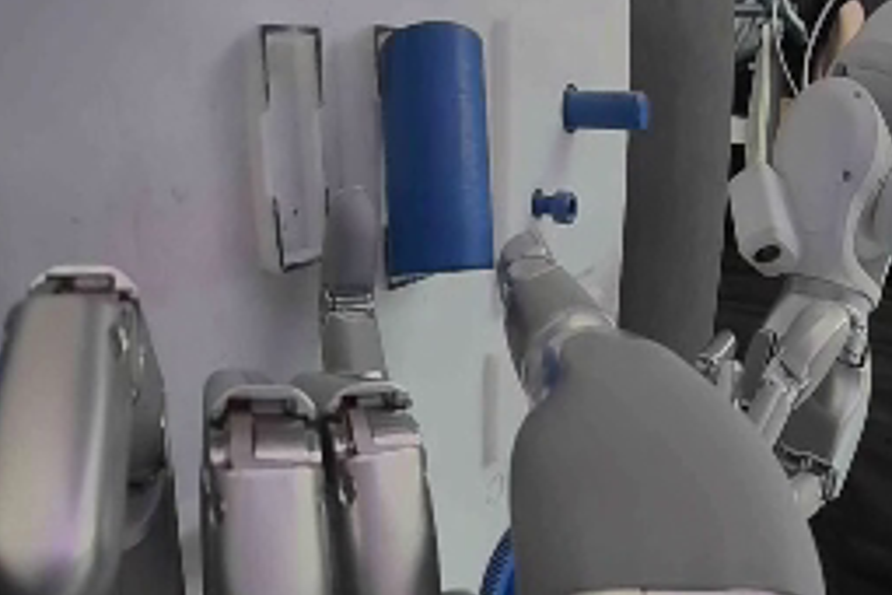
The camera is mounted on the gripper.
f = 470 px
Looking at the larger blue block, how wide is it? 2.9 centimeters
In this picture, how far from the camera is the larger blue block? 12.6 centimeters
